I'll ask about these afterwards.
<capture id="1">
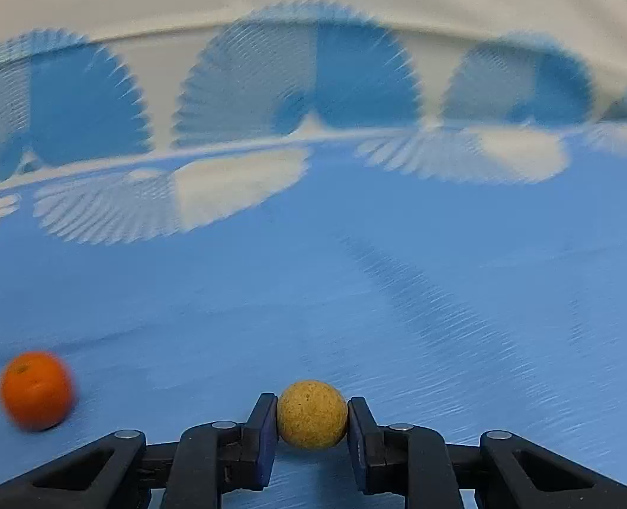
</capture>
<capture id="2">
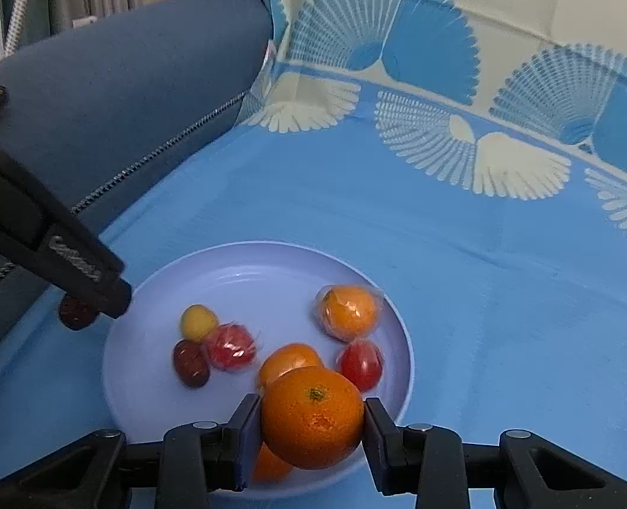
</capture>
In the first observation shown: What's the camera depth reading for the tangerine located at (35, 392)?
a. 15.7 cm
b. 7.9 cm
a.
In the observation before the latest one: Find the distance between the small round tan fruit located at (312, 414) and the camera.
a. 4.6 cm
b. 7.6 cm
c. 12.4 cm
c.
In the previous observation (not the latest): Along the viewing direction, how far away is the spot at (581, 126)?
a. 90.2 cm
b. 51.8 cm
b.
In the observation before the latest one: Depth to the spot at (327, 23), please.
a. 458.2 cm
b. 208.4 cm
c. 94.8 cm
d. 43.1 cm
d.
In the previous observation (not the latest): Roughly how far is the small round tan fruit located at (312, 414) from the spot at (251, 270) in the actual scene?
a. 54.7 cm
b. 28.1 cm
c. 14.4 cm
c.
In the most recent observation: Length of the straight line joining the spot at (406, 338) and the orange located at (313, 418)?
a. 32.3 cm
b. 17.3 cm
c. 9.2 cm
b.
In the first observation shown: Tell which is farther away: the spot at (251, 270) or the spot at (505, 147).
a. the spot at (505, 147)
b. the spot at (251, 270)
a.
